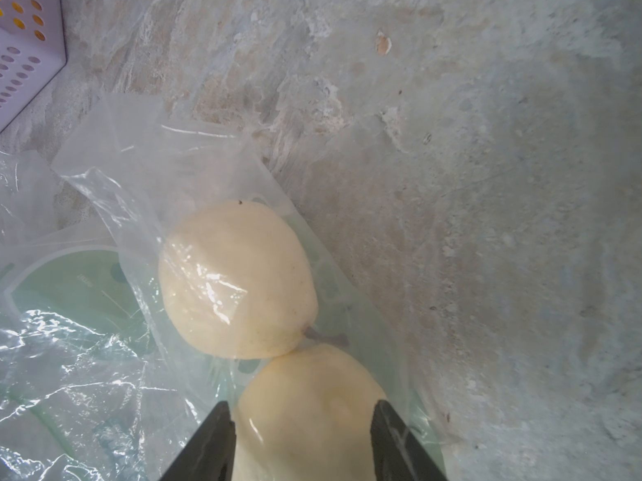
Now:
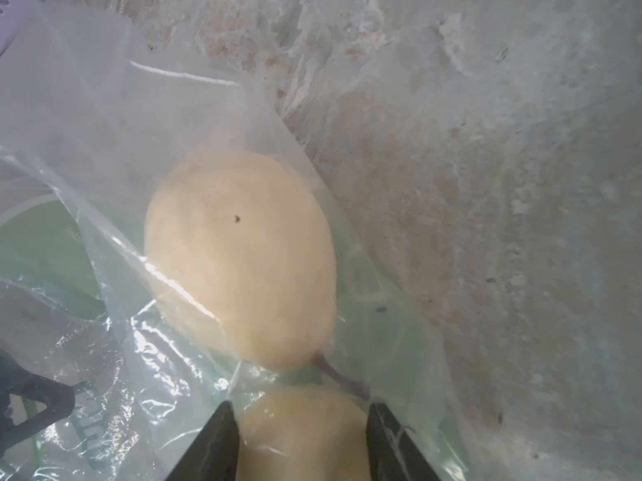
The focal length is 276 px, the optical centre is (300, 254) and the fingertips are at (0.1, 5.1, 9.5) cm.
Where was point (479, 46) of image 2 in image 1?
[411, 132]
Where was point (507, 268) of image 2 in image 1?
[443, 298]
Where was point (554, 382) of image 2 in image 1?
[484, 386]
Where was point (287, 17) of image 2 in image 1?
[267, 101]
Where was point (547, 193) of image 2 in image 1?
[467, 241]
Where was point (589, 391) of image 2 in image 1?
[509, 392]
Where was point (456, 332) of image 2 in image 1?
[411, 350]
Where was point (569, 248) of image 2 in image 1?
[485, 282]
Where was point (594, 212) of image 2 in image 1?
[499, 255]
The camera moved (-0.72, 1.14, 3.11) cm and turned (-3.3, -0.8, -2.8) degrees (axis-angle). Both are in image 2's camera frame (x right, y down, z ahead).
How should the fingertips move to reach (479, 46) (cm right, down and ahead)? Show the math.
In image 1: (411, 132)
Lens distortion: small
With the camera's turn undone = (411, 132) rotated by (3.3, 0.8, 2.8) degrees = (425, 118)
Parallax in y = 118 - 46 = 72 px
Pixels from centre = 118 - 254 = -136 px
Depth = (focal length × move down - pixels from centre × move ahead) / parallax = (276 × 1.14 - (-136) × 3.11) / 72 = (314.64 - (-422.96)) / 72 = 737.6 / 72 = 10.2 cm
Right of the camera ≈ 6.6 cm
Down from the camera ≈ -7.2 cm
From the fingertips = (right, down, depth) - fingertips = (6.6, -7.2, 10.2) - (0.1, 5.1, 9.5) = (6.5, -12.3, 0.7) cm
Would the fingertips close on that exact spot? no
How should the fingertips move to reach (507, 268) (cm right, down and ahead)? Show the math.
In image 1: (443, 298)
Lens distortion: small
With the camera's turn undone = (443, 298) rotated by (3.3, 0.8, 2.8) degrees = (445, 289)
Parallax in x = 445 - 507 = -62 px
Pixels from centre = 445 - 300 = 145 px
Depth = (focal length × move right - pixels from centre × move ahead) / parallax = (276 × (-0.72) - 145 × 3.11) / (-62) = (-198.72 - 450.95) / (-62) = -649.67 / (-62) = 10.5 cm
Right of the camera = (x - centre x) × depth / focal length = (507 - 300) × 10.5 / 276 = 7.9 cm
Down from the camera = (y - centre y) × depth / focal length = (268 - 254) × 10.5 / 276 = 0.5 cm
From the fingertips = (right, down, depth) - fingertips = (7.9, 0.5, 10.5) - (0.1, 5.1, 9.5) = (7.8, -4.6, 1.0) cm
Would the fingertips close on that exact spot? no
